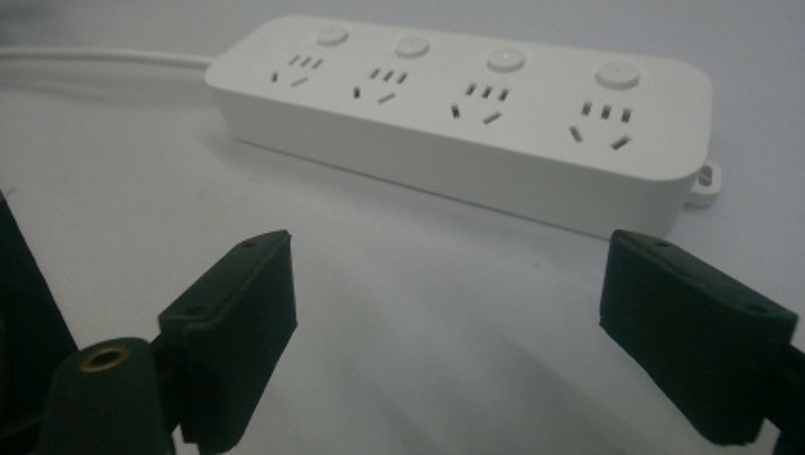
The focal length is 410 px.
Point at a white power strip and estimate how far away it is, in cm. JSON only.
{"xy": [551, 133], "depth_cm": 13.4}
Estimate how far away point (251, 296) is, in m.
0.074
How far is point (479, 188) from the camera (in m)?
0.150
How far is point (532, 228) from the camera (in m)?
0.150
